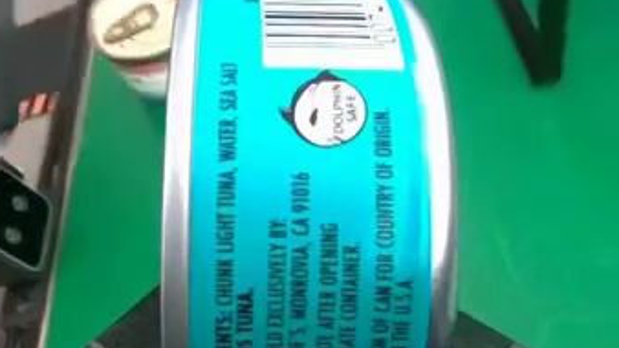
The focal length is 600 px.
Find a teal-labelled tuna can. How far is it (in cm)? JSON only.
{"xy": [308, 255], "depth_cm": 7.1}
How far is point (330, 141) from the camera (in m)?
0.073
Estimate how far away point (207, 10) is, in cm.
8.3
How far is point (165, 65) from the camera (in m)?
0.297
